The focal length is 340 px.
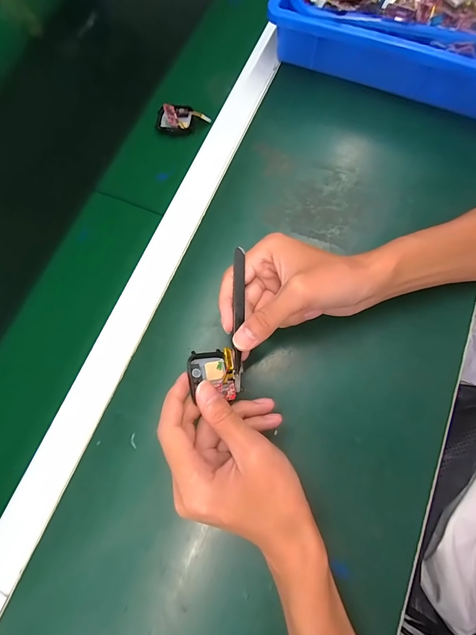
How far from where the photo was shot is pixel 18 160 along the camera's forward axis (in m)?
1.09

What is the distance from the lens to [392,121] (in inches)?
16.16

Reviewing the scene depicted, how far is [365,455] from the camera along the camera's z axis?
299 mm

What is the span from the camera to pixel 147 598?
27.5 centimetres

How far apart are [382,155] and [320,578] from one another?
418mm

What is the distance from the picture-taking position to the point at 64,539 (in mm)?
290

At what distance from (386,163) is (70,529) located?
0.49 m

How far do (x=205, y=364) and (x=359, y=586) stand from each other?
219mm

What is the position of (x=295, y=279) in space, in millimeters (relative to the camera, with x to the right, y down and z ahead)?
(43, -29, 254)

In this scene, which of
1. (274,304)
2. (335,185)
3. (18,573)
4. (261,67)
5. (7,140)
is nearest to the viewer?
(274,304)

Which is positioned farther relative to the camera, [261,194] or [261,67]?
[261,67]

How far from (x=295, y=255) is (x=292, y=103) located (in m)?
0.26

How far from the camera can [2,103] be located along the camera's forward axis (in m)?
1.02

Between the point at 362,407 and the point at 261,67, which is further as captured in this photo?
the point at 261,67

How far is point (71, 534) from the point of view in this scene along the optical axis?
0.29 m

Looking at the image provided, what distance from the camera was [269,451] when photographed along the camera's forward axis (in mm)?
235

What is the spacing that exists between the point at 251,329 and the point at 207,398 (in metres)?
0.06

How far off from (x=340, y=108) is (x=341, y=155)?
0.08m

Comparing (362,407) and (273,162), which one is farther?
(273,162)

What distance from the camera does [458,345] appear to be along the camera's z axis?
0.32m

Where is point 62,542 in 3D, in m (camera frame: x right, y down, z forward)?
(-0.151, 0.194, 0.290)

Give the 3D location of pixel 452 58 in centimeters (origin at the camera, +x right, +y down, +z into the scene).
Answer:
(22.3, -26.9, 34.9)

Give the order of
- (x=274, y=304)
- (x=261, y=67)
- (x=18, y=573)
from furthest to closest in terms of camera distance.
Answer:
(x=261, y=67), (x=18, y=573), (x=274, y=304)
